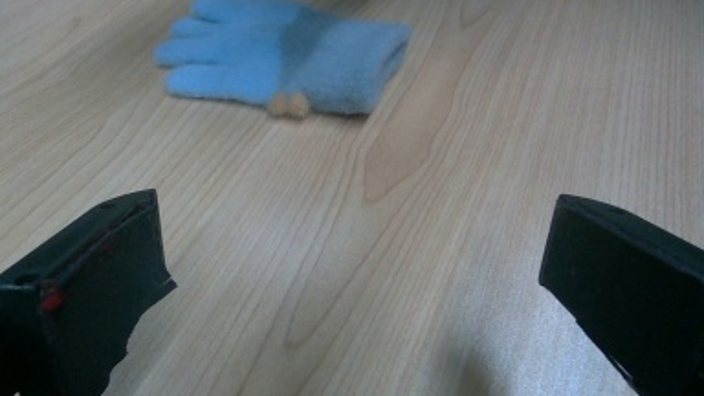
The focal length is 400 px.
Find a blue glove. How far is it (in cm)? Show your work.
Pixel: (257, 48)
Edge pixels: (171, 39), (399, 64)
Apparent span = sqrt((399 - 171)^2 + (64 - 39)^2) = 229 px
Real span ≈ 12.2 cm
Depth = focal length * real span / apparent span = 400 * 12.2 / 229 = 21.3 cm
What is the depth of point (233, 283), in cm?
13.2
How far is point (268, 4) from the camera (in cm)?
21.3
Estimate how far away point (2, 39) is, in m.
0.244
